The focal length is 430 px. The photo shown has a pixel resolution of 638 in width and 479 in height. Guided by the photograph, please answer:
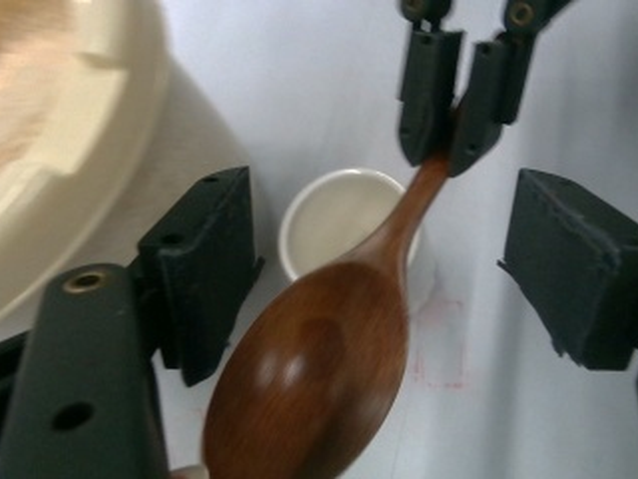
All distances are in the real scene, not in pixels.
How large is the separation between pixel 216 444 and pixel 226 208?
4.7 centimetres

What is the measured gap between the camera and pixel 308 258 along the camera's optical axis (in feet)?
0.67

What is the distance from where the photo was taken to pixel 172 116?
0.631 ft

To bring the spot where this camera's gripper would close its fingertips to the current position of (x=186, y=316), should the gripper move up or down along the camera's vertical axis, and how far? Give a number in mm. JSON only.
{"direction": "down", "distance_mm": 19}

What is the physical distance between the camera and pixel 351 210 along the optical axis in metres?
0.22

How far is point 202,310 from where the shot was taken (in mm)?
84

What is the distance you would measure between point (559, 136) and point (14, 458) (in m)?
0.27

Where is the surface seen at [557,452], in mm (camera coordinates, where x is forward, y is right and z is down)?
(187, 108, 97)

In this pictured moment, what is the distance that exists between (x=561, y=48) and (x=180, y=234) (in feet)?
0.92

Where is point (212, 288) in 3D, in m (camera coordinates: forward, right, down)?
(0.088, -0.021, 0.010)

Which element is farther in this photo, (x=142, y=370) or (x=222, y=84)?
(x=222, y=84)

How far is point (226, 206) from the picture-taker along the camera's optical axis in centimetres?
9.5

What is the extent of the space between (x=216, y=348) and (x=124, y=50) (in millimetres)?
119

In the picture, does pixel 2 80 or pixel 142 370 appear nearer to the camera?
pixel 142 370

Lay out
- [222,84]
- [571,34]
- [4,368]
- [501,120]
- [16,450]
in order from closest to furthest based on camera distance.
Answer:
[16,450]
[4,368]
[501,120]
[571,34]
[222,84]

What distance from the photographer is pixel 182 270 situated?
79mm

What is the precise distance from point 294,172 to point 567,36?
19.7 cm

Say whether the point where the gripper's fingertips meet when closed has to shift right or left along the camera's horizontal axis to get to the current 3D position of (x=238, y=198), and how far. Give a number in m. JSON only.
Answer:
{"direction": "left", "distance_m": 0.032}

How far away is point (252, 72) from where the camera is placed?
1.135 ft

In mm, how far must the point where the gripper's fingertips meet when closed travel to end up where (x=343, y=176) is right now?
96

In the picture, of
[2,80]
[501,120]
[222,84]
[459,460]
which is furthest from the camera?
[222,84]

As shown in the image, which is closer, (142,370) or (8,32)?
(142,370)

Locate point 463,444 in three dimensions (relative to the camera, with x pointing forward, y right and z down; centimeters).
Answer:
(20.2, 6.9, 9.8)

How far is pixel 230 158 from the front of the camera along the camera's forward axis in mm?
242

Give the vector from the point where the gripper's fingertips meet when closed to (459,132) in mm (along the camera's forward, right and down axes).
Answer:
(26, 31, -29)

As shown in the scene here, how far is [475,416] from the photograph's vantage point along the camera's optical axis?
20.5 centimetres

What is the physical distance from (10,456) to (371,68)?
0.30 metres
